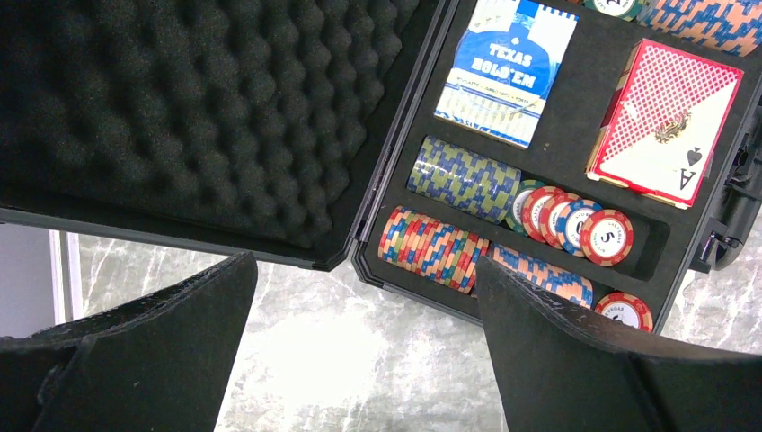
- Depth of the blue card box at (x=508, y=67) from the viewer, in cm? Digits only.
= 25.0
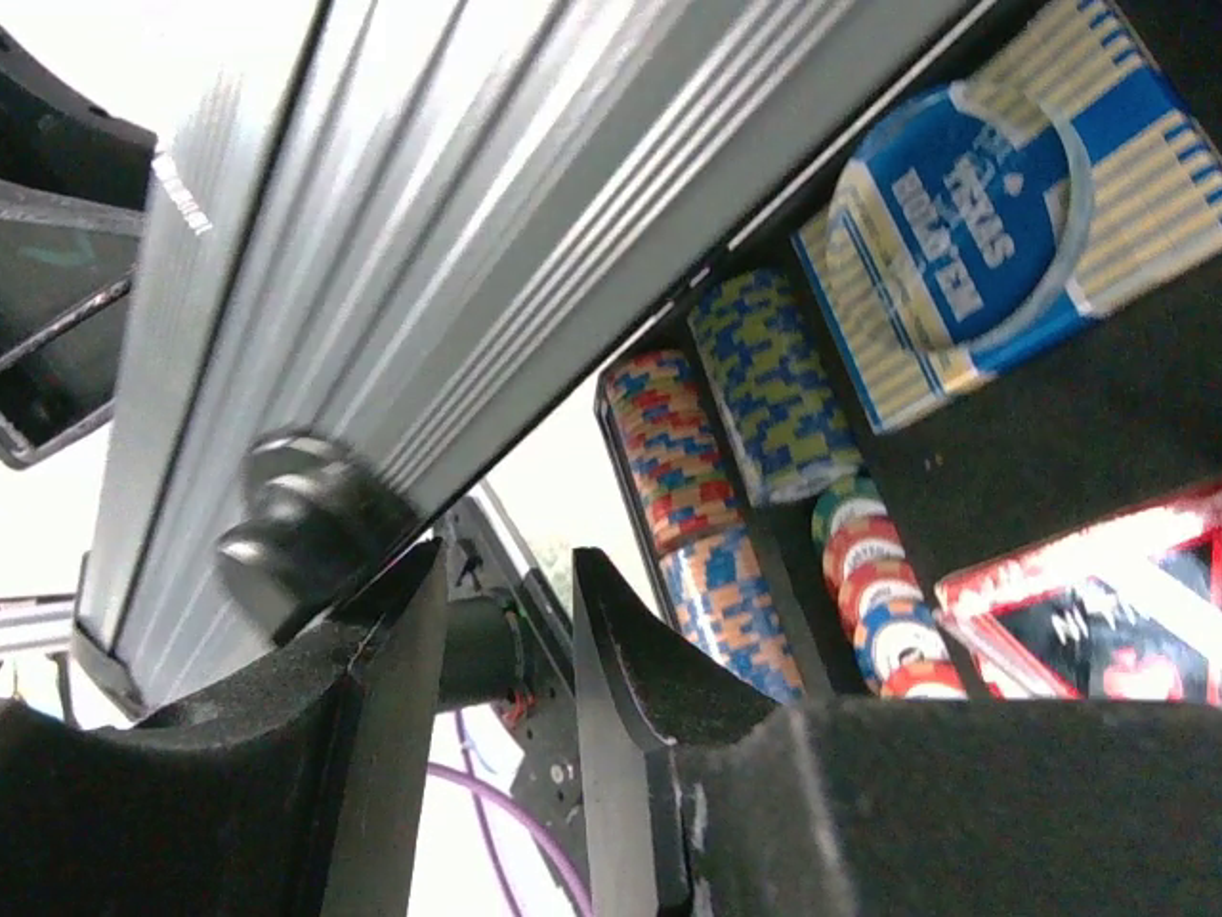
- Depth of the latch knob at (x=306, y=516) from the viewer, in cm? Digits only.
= 11.0
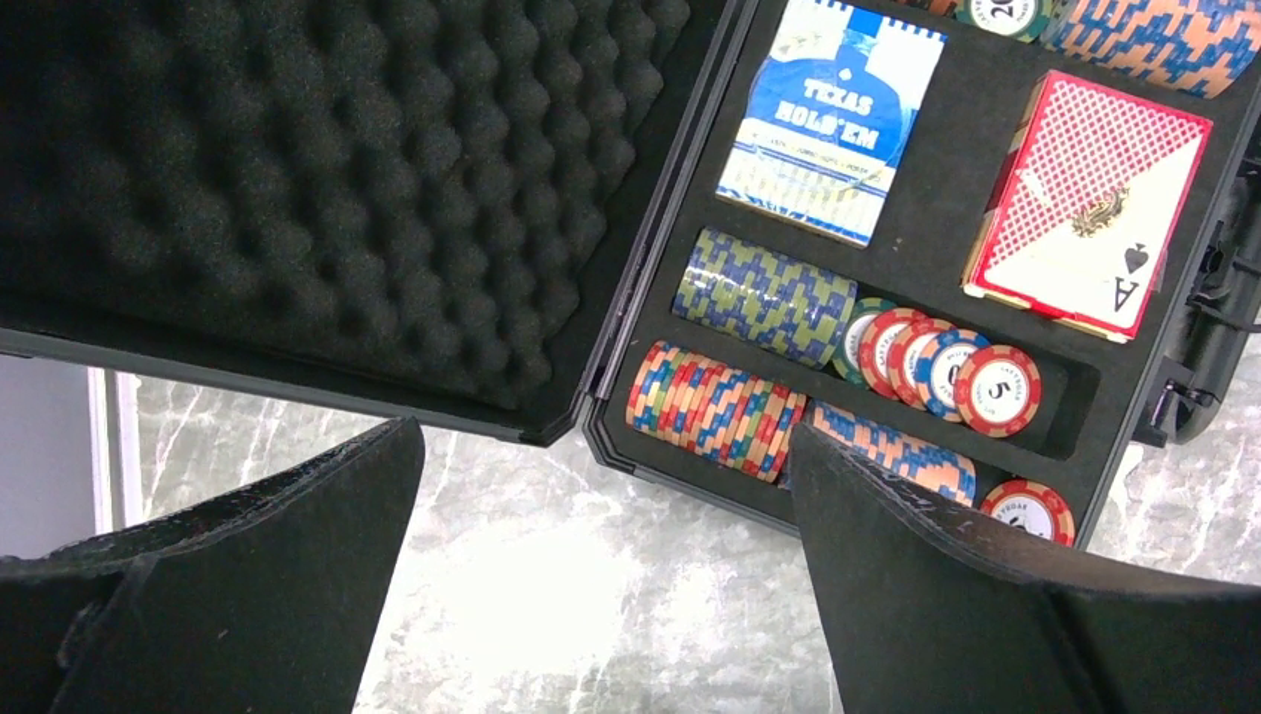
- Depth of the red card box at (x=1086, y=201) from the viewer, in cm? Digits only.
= 24.8
